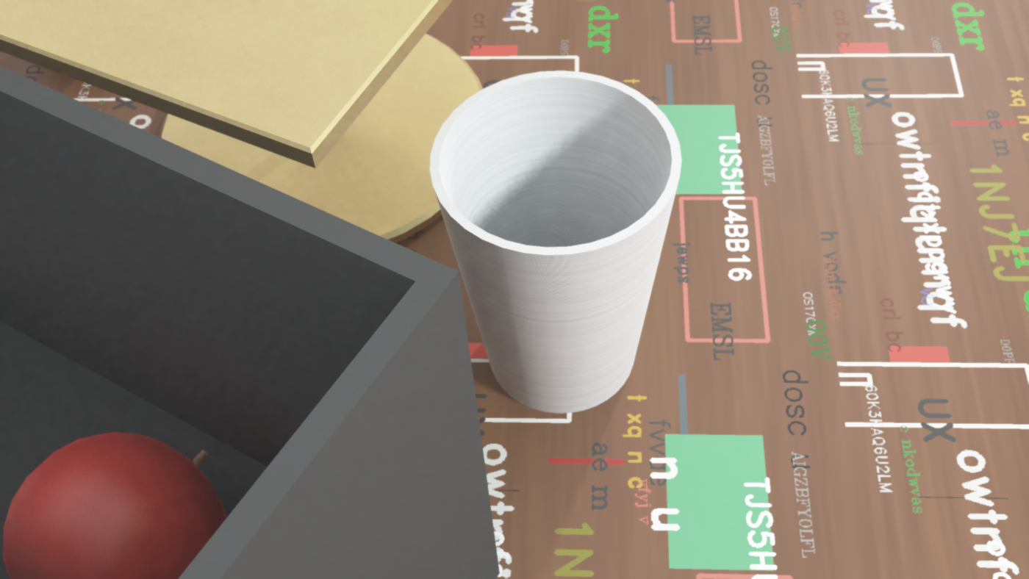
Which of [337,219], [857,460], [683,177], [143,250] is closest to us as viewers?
[337,219]

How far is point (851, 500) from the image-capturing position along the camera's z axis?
453 mm

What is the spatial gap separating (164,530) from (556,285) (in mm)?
142

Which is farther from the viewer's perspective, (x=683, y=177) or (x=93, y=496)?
(x=683, y=177)

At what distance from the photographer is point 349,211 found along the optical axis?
537 millimetres

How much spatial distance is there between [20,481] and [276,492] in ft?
0.785

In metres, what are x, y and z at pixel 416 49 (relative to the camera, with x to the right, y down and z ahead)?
(-0.046, -0.113, 0.597)

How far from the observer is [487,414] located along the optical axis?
482 mm

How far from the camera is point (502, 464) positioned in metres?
0.469

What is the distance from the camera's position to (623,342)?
45.1cm

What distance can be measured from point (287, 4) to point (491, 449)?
0.588ft

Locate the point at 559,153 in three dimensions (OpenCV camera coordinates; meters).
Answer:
(0.016, -0.049, 0.457)

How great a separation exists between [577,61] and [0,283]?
0.274 meters

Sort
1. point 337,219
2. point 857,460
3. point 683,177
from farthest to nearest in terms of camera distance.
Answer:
point 683,177 > point 857,460 > point 337,219

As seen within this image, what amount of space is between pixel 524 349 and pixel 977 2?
0.318 meters

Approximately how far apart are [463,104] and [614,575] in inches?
6.69

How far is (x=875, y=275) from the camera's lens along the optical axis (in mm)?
513

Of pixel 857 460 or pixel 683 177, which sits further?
pixel 683 177

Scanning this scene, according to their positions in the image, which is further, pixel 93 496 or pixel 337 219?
pixel 93 496

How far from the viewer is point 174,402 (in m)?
0.473

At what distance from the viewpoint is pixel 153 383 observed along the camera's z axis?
0.470 metres

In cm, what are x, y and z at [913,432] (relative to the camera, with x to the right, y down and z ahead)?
(14.7, 5.3, 46.8)

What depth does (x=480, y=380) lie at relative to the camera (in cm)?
49.1
